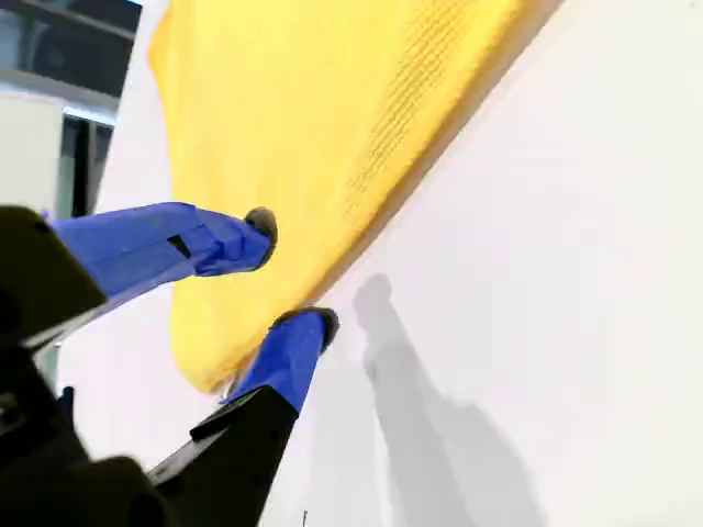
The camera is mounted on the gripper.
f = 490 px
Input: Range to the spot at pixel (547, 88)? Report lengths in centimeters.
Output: 12.2
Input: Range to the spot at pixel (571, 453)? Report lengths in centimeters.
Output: 10.7
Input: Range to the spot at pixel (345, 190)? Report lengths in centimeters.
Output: 17.4
